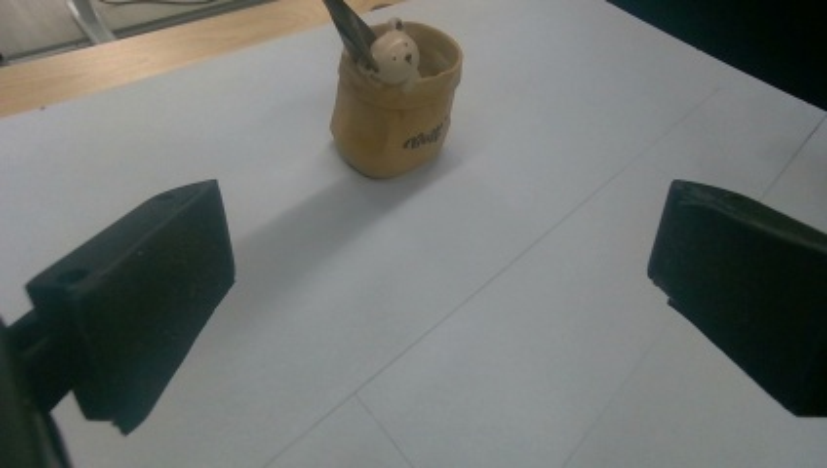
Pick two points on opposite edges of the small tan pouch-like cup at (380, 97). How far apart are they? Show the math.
True span ≈ 7.3 cm
Endpoints: (337, 91), (449, 108)
Span in the image = √((449 - 337)² + (108 - 91)²) = 113 px
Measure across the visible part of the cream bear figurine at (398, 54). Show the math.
True span ≈ 2.6 cm
Endpoints: (370, 50), (419, 57)
Span in the image = √((419 - 370)² + (57 - 50)²) = 49 px
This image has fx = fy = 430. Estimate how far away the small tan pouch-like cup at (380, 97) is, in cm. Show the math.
Depth = focal length · true span / span in the image = 430 · 7.3 / 113 = 27.8 cm
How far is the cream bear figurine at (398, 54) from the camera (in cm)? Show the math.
Depth = focal length · true span / span in the image = 430 · 2.6 / 49 = 22.8 cm
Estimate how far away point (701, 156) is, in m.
0.37
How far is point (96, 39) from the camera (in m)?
1.31
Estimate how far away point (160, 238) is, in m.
0.07
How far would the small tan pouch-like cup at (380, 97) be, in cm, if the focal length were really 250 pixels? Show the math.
Depth = focal length · true span / span in the image = 250 · 7.3 / 113 = 16.2 cm
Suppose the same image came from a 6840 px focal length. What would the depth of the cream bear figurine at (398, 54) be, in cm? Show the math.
Depth = focal length · true span / span in the image = 6840 · 2.6 / 49 = 362.9 cm
